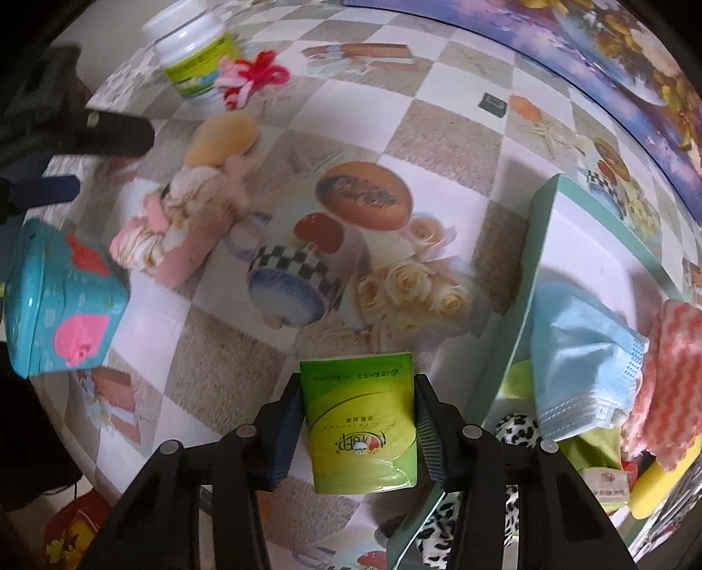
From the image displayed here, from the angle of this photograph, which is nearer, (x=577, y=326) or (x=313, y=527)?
(x=577, y=326)

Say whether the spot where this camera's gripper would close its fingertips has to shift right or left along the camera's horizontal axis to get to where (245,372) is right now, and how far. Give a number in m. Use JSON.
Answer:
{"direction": "left", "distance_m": 0.057}

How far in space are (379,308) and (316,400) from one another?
5.2 cm

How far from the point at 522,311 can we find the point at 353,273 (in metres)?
0.079

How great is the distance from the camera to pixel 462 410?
12.0cm

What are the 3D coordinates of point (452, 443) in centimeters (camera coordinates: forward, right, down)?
(7.0, 2.9, 4.1)

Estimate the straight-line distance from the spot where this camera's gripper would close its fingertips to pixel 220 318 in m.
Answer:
0.079

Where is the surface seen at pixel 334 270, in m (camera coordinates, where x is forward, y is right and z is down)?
(0.129, -0.010, -0.018)

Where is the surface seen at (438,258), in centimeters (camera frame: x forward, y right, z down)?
(12.8, 4.1, -2.5)

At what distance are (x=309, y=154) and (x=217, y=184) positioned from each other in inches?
2.18

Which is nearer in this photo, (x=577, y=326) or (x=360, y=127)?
(x=577, y=326)

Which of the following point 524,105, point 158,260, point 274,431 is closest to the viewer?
point 274,431

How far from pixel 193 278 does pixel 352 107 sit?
14.5cm

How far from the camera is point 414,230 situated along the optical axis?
0.130 m

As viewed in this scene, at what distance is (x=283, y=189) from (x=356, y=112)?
0.072 metres

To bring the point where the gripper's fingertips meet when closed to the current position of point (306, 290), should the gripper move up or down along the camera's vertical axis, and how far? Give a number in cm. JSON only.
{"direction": "up", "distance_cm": 4.6}

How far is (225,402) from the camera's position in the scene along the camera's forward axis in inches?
4.96

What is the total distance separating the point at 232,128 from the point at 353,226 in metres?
0.103

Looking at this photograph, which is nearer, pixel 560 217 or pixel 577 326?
pixel 577 326

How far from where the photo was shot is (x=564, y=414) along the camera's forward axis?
0.075 meters

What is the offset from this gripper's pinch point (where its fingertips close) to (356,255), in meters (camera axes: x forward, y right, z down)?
(0.000, 0.000, -0.062)

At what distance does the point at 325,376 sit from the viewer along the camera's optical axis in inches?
4.02

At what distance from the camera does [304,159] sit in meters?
0.136

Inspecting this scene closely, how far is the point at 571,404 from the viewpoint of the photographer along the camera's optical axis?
0.245 ft

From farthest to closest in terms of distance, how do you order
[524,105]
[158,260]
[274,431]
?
[524,105], [158,260], [274,431]

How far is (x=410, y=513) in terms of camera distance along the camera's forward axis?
0.372ft

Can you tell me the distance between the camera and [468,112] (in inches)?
5.32
